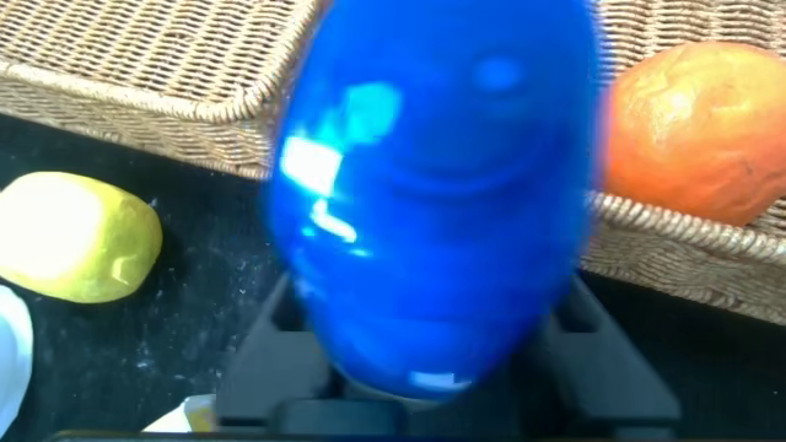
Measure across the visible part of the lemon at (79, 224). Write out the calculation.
Physical size ≈ 5.9 cm
Edge pixels: (65, 300), (89, 177)
Size in the image = sqrt((89 - 65)^2 + (300 - 177)^2) = 125 px
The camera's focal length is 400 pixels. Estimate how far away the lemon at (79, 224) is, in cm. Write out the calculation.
Depth = focal length * physical size / size in the image = 400 * 5.9 / 125 = 18.9 cm
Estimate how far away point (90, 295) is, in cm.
18.6
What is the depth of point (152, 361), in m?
0.20
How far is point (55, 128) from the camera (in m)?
0.27
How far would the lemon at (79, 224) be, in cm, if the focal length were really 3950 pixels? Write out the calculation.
Depth = focal length * physical size / size in the image = 3950 * 5.9 / 125 = 186.4 cm
